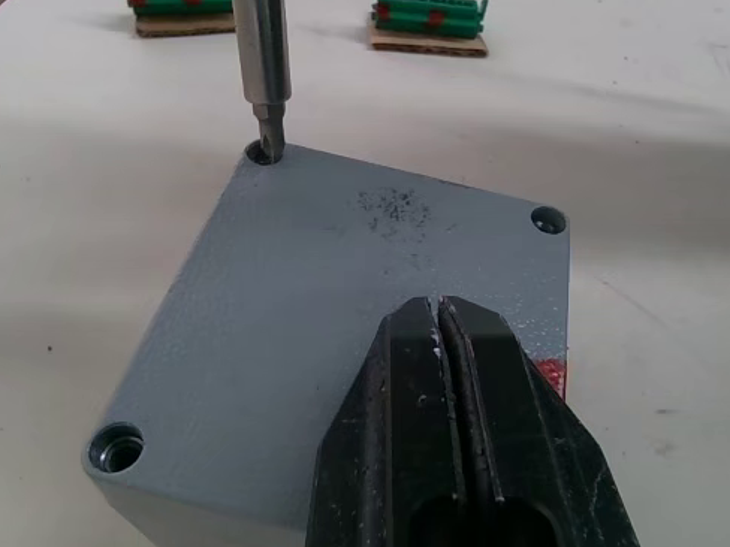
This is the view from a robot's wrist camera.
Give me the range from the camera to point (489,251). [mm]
117
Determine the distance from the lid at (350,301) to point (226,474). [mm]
36
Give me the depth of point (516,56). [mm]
251
